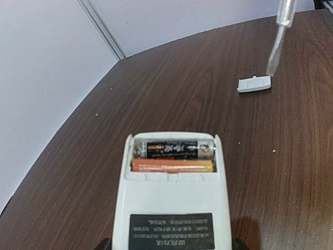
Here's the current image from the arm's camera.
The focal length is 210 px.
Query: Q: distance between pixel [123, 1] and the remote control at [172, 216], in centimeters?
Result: 74.3 cm
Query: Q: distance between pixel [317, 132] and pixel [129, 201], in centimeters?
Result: 20.0 cm
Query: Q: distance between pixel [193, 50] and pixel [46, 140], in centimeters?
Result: 47.7 cm
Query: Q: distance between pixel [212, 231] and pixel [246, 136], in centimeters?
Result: 16.9 cm
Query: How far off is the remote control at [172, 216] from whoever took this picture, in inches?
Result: 3.5 in
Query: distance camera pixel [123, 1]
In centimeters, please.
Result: 64.9 cm
